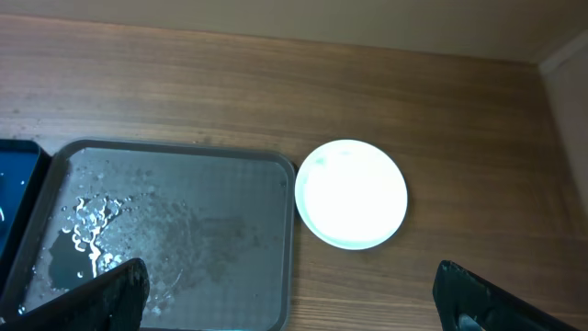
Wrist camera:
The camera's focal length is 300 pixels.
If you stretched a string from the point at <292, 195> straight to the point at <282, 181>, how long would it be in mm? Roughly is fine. 31
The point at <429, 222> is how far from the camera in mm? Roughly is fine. 509
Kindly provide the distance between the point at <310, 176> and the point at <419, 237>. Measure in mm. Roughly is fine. 210
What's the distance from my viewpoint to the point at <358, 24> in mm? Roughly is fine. 596
